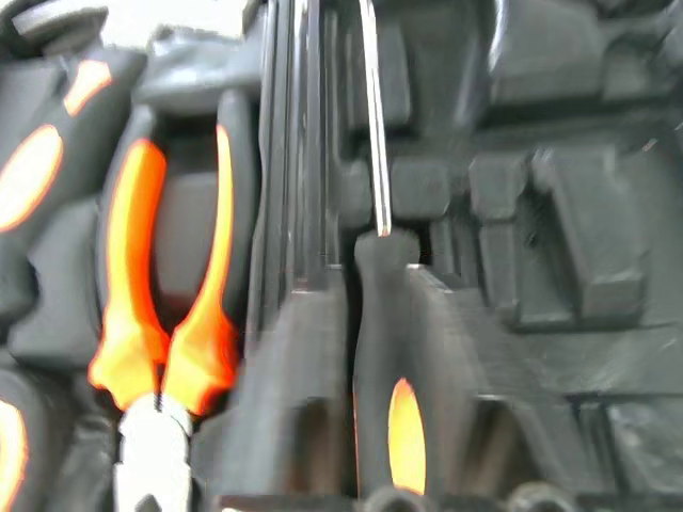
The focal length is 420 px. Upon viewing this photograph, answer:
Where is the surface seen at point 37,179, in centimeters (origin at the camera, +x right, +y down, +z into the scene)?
(-10.5, -2.7, 14.5)

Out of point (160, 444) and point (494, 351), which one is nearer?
point (494, 351)

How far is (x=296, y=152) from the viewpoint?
13.1cm

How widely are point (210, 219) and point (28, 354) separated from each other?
71 millimetres

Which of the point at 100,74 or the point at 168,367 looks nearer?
the point at 168,367

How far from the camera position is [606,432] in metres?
0.101

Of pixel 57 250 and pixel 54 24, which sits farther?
pixel 54 24

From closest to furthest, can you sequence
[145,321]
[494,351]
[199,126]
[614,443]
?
[494,351], [614,443], [145,321], [199,126]

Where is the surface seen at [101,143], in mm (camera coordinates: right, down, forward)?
(-87, -41, 152)

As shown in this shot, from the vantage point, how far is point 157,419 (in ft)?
0.381

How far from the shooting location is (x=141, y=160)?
0.471 ft

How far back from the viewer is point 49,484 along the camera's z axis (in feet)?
0.382

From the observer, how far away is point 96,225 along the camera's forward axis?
0.139 m

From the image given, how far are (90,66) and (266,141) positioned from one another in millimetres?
90

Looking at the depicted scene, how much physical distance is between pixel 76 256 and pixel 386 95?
117 millimetres

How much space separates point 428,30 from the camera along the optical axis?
155 millimetres

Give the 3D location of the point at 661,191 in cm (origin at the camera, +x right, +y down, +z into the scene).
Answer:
(9.9, -2.0, 12.9)

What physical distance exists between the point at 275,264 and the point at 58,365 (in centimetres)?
7.7

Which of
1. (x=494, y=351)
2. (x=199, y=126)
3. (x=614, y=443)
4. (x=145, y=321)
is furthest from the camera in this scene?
(x=199, y=126)

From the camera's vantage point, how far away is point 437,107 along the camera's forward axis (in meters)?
0.147

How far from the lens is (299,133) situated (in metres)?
0.134

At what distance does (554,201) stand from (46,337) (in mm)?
158
